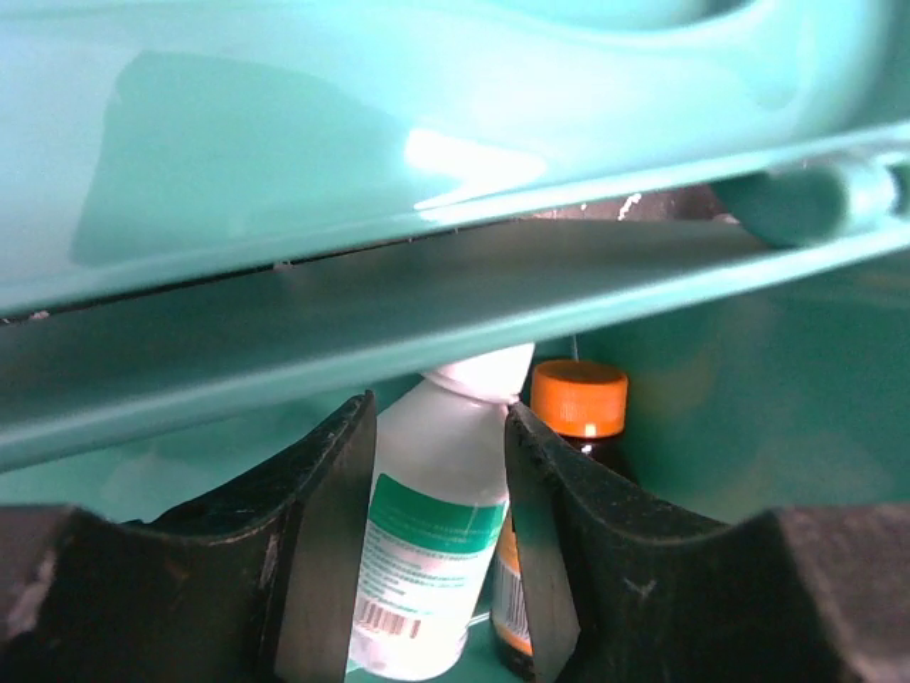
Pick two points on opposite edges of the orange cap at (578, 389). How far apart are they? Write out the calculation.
True span: about 2.6 cm
Edges: (575, 436), (581, 361)
Apparent span = sqrt((581 - 575)^2 + (436 - 361)^2) = 75 px
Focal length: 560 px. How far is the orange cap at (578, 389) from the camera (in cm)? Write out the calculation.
Distance from the camera = focal length * true span / apparent span = 560 * 2.6 / 75 = 19.4 cm
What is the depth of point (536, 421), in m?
0.13
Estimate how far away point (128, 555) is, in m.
0.04
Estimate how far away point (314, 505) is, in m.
0.08
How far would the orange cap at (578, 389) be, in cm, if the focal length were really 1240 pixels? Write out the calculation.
Distance from the camera = focal length * true span / apparent span = 1240 * 2.6 / 75 = 43.0 cm
